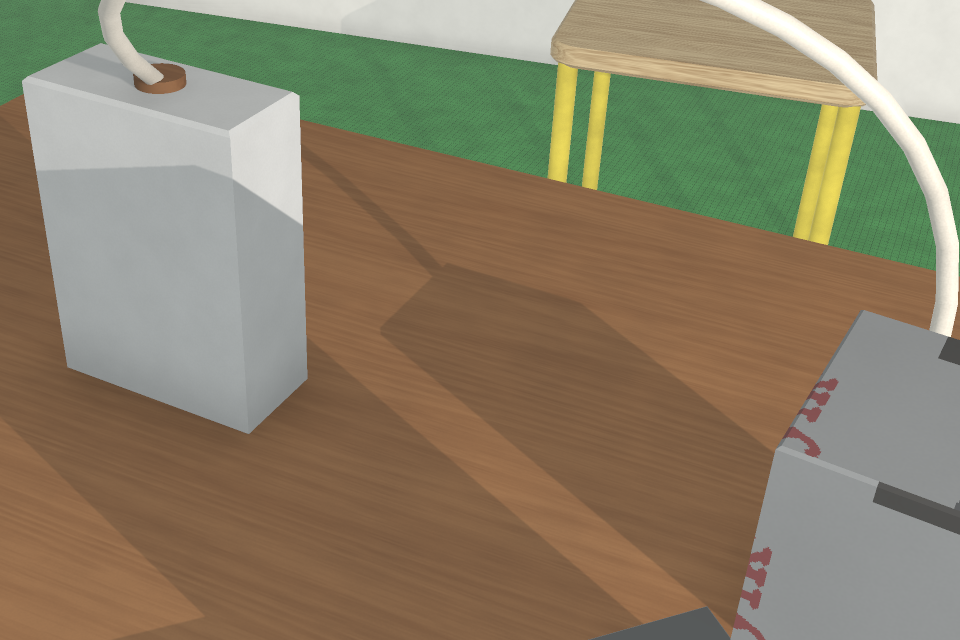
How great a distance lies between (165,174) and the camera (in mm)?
512

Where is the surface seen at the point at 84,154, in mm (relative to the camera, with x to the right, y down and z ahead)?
(-169, -71, 528)

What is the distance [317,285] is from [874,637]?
478mm

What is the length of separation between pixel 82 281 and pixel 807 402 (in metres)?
0.408

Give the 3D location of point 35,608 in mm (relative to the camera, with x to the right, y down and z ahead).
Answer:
(-172, 112, 477)

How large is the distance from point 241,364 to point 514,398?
0.137m

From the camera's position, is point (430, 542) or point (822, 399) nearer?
point (822, 399)

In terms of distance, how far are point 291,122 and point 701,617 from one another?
0.863 ft

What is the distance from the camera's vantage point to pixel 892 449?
0.236m

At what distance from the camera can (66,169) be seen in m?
0.537

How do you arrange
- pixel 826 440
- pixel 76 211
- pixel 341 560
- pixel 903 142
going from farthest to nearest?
pixel 76 211 → pixel 341 560 → pixel 903 142 → pixel 826 440

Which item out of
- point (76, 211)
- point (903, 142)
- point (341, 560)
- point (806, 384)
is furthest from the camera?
point (806, 384)

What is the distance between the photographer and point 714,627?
435 mm

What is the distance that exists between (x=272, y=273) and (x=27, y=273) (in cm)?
20.4

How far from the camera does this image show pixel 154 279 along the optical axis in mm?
547

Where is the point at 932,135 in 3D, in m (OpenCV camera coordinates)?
(0.963, -0.393, 2.624)

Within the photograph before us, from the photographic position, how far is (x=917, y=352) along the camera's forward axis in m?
0.265

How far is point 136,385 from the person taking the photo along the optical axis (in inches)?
23.15

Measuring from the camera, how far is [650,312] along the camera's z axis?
67.9 cm

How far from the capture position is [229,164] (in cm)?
49.4

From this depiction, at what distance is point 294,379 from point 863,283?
1.114 ft

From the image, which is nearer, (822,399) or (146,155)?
(822,399)
